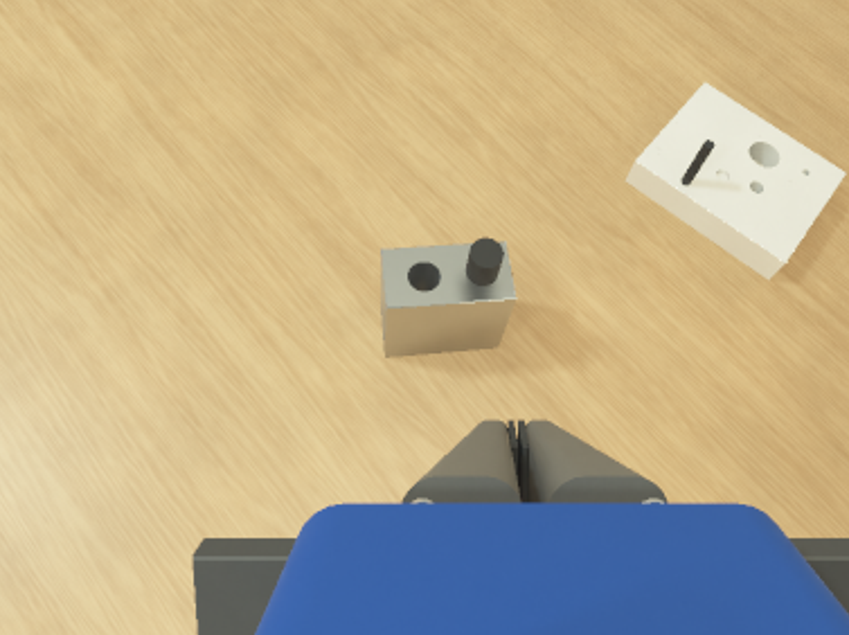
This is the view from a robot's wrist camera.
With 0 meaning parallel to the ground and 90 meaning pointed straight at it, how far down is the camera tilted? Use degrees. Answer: 66°.
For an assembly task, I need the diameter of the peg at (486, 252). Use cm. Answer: 1.9 cm.
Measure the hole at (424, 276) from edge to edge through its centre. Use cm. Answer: 1.9 cm.
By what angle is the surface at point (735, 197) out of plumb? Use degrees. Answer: 90°.
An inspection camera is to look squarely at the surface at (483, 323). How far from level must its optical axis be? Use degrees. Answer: 0°.
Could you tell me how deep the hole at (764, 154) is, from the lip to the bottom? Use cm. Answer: 2.1 cm.
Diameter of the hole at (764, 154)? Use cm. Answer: 2.3 cm.
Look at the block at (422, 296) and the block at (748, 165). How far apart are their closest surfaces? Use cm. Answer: 14.1 cm.
